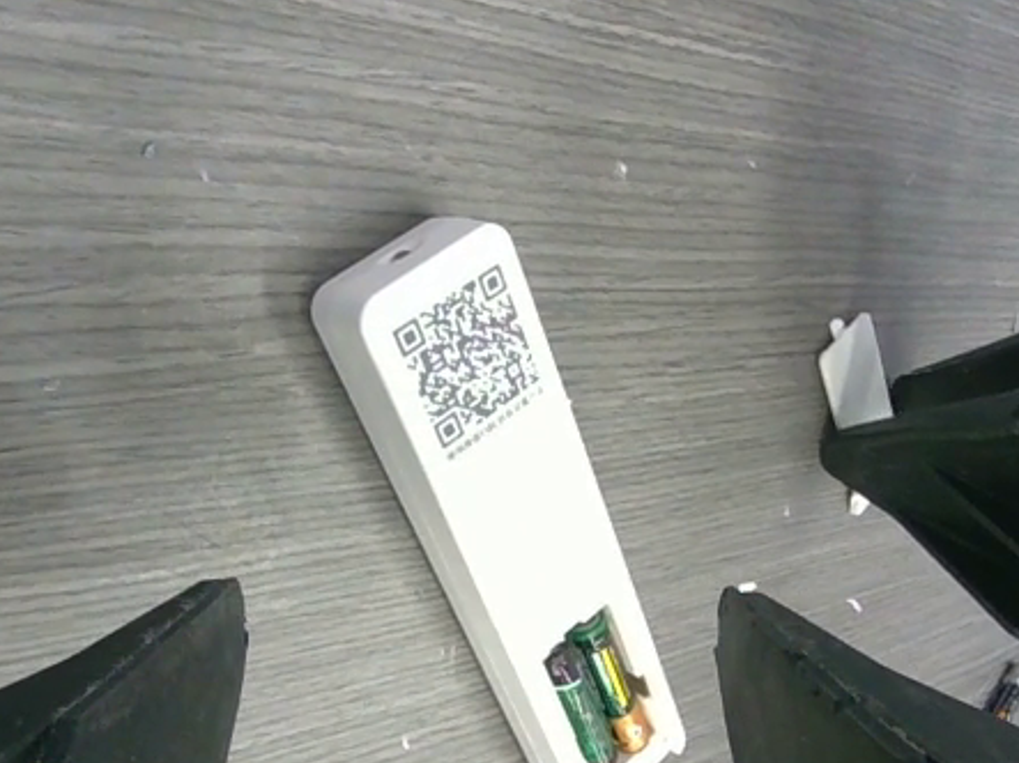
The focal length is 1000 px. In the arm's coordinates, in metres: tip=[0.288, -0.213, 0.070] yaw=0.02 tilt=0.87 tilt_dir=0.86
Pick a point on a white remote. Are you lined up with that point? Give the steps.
White remote: pixel (431, 325)
Going straight down, the gripper lands at: (295, 515)
Offset right in the picture ≈ 0.017 m
Offset up in the picture ≈ 0.037 m
Picture right, in the arm's axes = (cos(yaw), sin(yaw)) = (cos(0.02), sin(0.02)) = (1.000, 0.020)
Picture up, in the arm's axes = (-sin(yaw), cos(yaw)) = (-0.020, 1.000)
Move = offset right · picture right + offset up · picture up = 0.017 · (1.000, 0.020) + 0.037 · (-0.020, 1.000) = (0.016, 0.037) m
Target = tip + move = (0.288, -0.213) + (0.016, 0.037) = (0.304, -0.176) m
Length of the move = √(0.016² + 0.037²) = 0.040 m
Lined up (within 0.02 m)? 0.040 ≥ 0.02, so no
